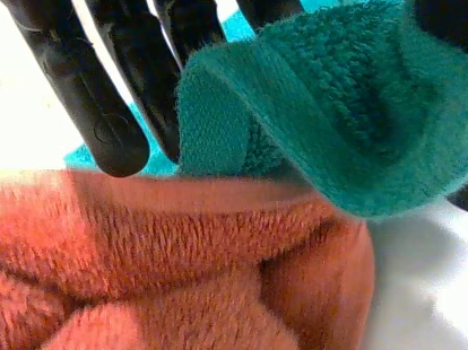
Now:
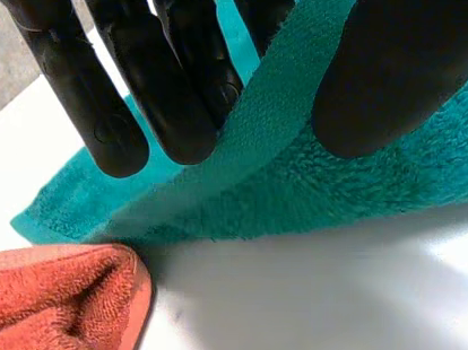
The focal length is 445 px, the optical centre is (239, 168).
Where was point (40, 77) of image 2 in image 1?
hidden
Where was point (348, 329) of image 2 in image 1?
out of view
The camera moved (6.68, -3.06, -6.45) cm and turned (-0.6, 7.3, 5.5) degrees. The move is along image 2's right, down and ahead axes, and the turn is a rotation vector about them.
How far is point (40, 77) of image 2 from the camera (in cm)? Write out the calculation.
In image 1: hidden, so can't triangulate
Depth by eye ≈ 67.5 cm
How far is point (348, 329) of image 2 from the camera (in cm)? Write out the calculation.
In image 1: out of view, so can't triangulate
Depth by eye ≈ 15.4 cm
